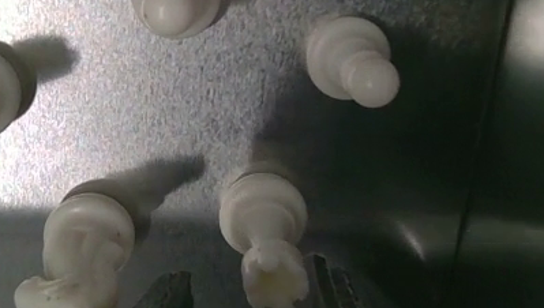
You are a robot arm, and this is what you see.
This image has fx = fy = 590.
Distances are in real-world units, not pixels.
point-to-point distance point <492, 23>–point <340, 67>: 3.5 cm.
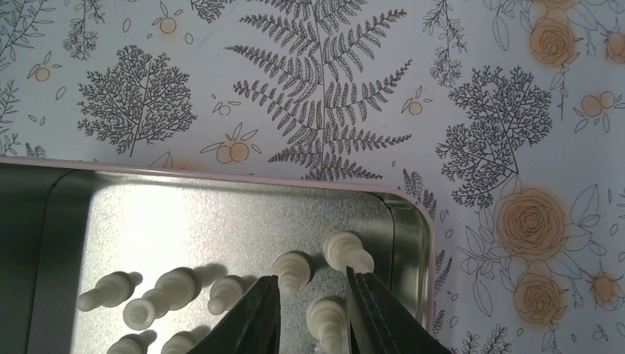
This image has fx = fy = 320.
point-to-point distance point <443, 296>–point <452, 184>: 6.1 cm.
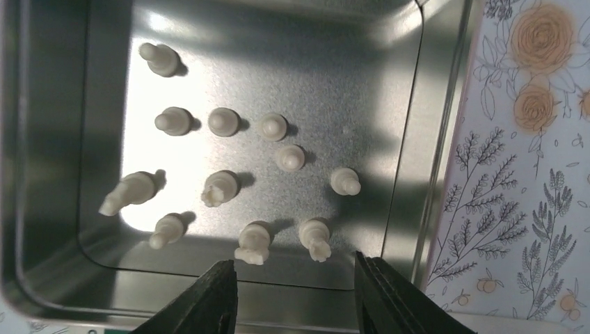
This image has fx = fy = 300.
point-to-point distance point <73, 149>–point <280, 218>: 11.8 cm.
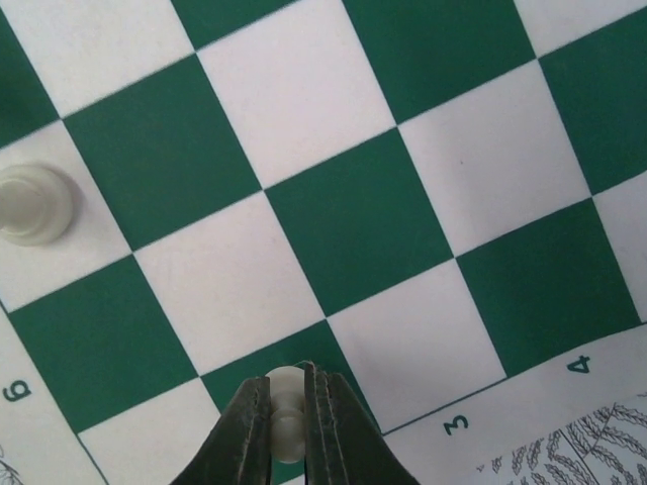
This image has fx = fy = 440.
point-to-point distance point <584, 133>–point <616, 190>: 1.7 cm.
